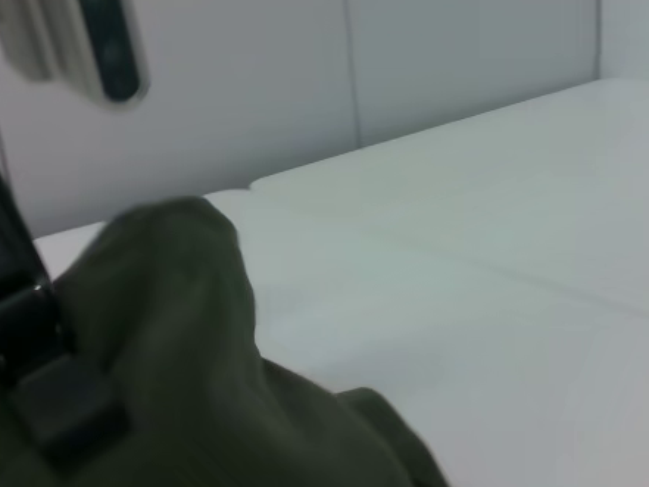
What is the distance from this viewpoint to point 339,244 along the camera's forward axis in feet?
2.295

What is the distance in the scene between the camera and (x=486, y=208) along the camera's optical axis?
0.740 m

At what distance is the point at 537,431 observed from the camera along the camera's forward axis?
412 mm

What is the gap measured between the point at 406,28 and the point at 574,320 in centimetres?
59.4

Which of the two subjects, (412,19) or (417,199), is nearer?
(417,199)

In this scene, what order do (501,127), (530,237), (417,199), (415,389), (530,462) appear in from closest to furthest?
(530,462)
(415,389)
(530,237)
(417,199)
(501,127)

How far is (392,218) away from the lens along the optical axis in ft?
2.453

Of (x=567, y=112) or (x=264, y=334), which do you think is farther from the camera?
(x=567, y=112)

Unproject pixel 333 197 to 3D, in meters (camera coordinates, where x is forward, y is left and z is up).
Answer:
(0.829, -0.008, 0.043)

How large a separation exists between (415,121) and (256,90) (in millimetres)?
218

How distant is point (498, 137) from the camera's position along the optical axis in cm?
96.3

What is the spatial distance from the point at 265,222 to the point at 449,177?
0.187 m

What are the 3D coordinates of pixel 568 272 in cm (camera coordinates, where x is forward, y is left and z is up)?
(58.6, -16.2, -2.0)

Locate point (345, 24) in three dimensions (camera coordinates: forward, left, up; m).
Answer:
(0.987, -0.023, 0.244)

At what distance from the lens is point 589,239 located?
64.1cm

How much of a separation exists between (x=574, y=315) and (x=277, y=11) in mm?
544

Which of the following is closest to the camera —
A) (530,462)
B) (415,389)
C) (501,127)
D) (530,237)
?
(530,462)

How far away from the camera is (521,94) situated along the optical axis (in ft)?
3.739

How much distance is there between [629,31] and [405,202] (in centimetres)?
53.4

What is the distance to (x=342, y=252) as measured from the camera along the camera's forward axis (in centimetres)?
68.3

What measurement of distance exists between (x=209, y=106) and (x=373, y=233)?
0.294 metres

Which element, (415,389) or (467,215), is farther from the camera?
(467,215)

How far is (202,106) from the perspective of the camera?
3.021 feet
